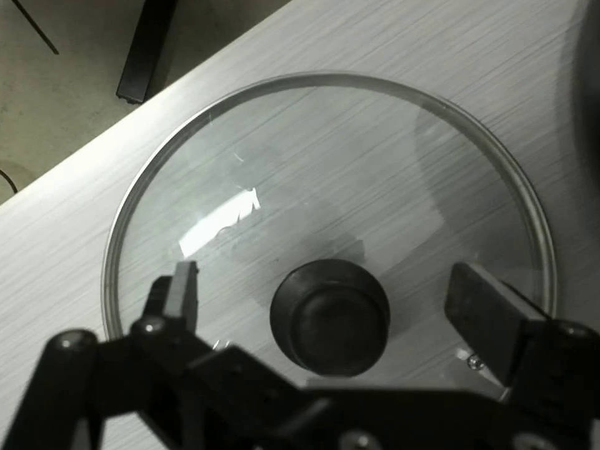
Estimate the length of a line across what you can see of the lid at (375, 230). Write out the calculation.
Actual size ≈ 24.1 cm
Endpoints: (116, 219), (550, 239)
Apparent size = √((550 − 116)² + (239 − 219)²) = 434 px
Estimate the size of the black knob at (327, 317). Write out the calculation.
Actual size ≈ 5.8 cm
Endpoints: (270, 317), (389, 317)
Apparent size = 389 − 270 = 119 px
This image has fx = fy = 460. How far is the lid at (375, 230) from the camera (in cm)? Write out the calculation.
Depth = focal length × actual size / apparent size = 460 × 24.1 / 434 = 25.5 cm
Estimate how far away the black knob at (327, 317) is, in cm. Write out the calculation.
Depth = focal length × actual size / apparent size = 460 × 5.8 / 119 = 22.4 cm
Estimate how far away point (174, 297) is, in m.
0.132
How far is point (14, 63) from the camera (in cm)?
115.1
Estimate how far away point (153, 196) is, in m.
0.261
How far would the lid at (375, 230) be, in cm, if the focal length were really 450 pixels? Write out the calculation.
Depth = focal length × actual size / apparent size = 450 × 24.1 / 434 = 25.0 cm
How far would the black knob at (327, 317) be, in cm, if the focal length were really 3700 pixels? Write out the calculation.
Depth = focal length × actual size / apparent size = 3700 × 5.8 / 119 = 180.3 cm
